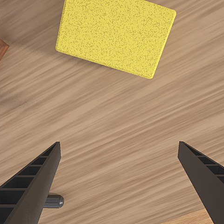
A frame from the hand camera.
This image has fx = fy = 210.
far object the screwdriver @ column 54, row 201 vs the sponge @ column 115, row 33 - the screwdriver
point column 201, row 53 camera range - 22.0cm
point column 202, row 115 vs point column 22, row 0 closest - point column 22, row 0
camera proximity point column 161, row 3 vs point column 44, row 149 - point column 161, row 3
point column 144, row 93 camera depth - 23.6cm
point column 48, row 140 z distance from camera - 25.8cm
